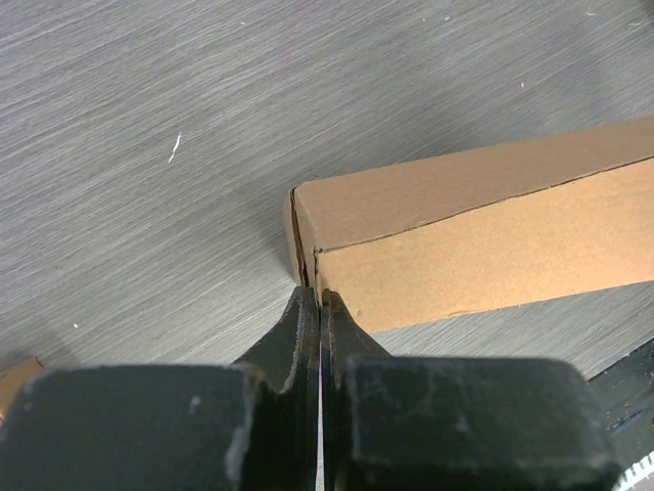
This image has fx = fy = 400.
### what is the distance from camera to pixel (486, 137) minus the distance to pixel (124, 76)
It's 5.6 cm farther away.

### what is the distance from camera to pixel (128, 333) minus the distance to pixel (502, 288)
It's 14.6 cm farther away.

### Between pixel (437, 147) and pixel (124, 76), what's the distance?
My estimate is 26.1 cm.

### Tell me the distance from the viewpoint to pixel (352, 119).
Roughly 33.7 cm.

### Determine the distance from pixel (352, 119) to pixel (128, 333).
I'd say 25.3 cm.

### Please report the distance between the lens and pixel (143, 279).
Approximately 31.7 cm.

